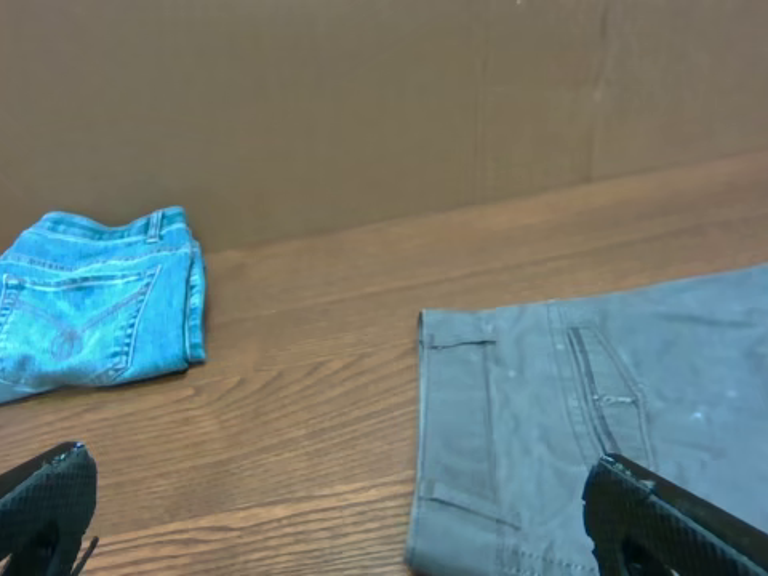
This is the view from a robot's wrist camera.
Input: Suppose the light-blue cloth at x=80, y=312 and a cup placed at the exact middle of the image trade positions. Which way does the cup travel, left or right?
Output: Left
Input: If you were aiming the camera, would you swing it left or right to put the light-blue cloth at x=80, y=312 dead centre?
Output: Left
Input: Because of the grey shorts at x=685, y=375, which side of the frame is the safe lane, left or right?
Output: Left
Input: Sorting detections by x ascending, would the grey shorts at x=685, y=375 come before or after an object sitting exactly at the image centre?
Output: After
